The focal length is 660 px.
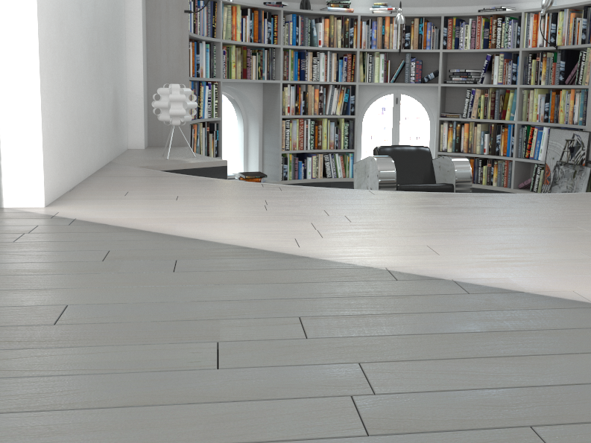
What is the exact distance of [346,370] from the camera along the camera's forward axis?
123 centimetres

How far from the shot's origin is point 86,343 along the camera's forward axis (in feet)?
4.43

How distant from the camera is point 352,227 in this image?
8.11 feet

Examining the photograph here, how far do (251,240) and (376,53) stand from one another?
5.67 m

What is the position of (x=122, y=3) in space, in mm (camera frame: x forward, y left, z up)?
(4967, 1312, 1657)

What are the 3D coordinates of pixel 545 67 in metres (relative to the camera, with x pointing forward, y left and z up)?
(6.58, -2.54, 1.57)

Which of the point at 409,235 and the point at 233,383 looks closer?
the point at 233,383

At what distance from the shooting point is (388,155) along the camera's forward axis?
580 cm

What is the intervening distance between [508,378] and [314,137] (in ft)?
21.1

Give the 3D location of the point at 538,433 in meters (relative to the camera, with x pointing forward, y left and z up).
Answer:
(1.02, -0.37, -0.32)

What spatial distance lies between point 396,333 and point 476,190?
6206 millimetres

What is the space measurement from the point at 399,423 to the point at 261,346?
1.25 feet

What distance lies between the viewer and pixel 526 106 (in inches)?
269

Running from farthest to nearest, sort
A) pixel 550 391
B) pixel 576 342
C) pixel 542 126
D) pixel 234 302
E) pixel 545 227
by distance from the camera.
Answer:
pixel 542 126
pixel 545 227
pixel 234 302
pixel 576 342
pixel 550 391

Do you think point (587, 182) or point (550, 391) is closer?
point (550, 391)

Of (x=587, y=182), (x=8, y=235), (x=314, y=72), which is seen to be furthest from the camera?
(x=314, y=72)

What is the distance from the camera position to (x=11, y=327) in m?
1.43

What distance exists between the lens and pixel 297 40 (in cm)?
720

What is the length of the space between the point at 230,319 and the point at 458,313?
0.53m

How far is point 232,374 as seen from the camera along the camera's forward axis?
121cm

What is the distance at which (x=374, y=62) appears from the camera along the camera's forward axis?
751cm

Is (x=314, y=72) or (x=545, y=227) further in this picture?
(x=314, y=72)

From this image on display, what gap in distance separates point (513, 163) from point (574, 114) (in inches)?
34.6
